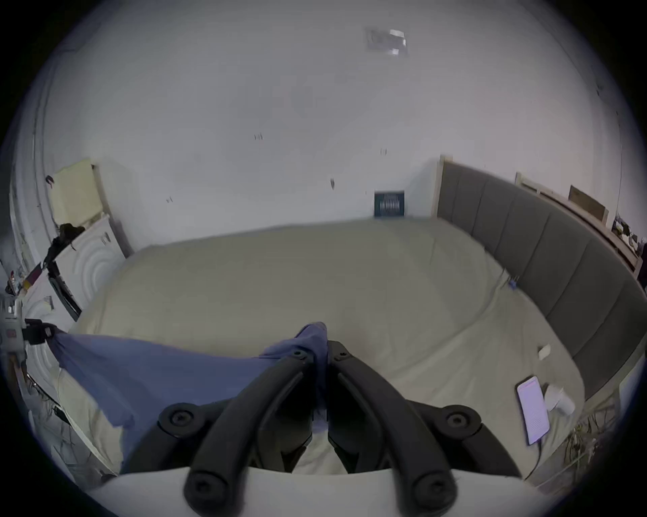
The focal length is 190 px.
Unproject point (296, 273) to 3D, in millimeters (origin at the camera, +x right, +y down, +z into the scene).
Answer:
(-91, 48, 623)

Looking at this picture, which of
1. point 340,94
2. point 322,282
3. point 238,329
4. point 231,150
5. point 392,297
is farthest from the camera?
point 231,150

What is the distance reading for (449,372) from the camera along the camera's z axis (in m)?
0.294

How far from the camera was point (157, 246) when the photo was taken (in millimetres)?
991

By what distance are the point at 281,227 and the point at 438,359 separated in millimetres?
943

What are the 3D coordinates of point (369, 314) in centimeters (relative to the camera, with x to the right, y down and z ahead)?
(11.4, 13.8, 45.4)

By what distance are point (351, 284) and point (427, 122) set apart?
967 mm

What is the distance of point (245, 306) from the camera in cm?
51.1

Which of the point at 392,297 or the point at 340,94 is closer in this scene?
the point at 392,297

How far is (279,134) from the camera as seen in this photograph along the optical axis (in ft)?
2.578

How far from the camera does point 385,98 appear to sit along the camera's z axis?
2.296 feet

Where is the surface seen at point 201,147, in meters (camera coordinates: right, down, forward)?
(-0.640, -0.582, 0.761)

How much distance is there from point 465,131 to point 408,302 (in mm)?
1127

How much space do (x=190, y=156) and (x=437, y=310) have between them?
1269 mm

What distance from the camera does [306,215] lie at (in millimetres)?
1034

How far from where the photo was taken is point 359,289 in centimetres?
53.2

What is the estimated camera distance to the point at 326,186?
3.130 ft

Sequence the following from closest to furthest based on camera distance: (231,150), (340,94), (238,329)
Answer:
(238,329) → (340,94) → (231,150)

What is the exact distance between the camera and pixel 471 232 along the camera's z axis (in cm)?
63.9

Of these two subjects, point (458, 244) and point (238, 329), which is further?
point (458, 244)

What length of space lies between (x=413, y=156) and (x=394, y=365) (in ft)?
3.305

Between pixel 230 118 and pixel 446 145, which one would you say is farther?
pixel 446 145

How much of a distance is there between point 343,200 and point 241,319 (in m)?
0.786
